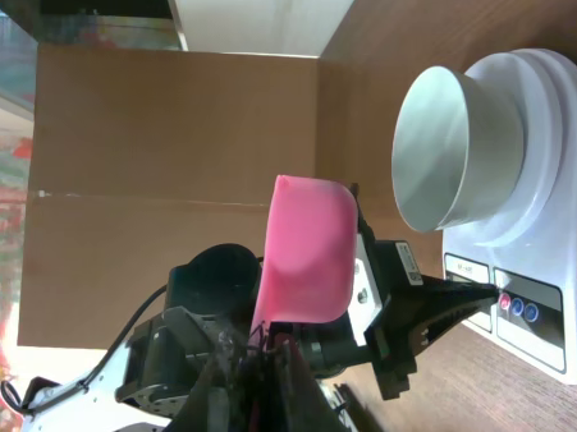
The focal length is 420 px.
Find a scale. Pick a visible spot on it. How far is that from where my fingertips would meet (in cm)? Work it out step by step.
Where the fingertips would meet: pixel (264, 353), depth ≈ 9.5 cm
Scale: pixel (522, 251), depth ≈ 28.5 cm
Ahead = object depth − fingertip depth = 28.5 − 9.5 = 19.0 cm
Right of the fingertips ≈ 17.8 cm
Down from the fingertips ≈ 0.0 cm
Distance = √(ahead² + right² + down²) = √(19.0² + 17.8² + 0.0²) = 26.0 cm
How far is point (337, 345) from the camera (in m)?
0.297
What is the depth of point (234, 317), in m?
0.253
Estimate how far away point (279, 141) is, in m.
1.130
